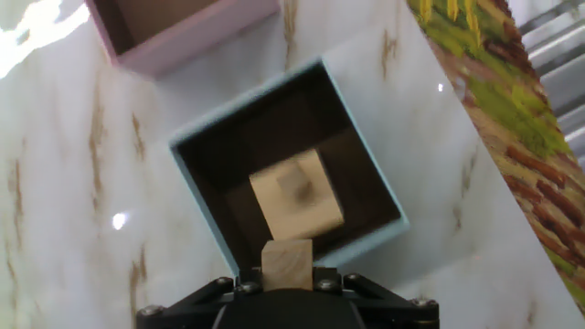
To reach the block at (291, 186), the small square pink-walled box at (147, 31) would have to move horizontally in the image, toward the right.
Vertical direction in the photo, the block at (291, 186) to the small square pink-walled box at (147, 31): up.
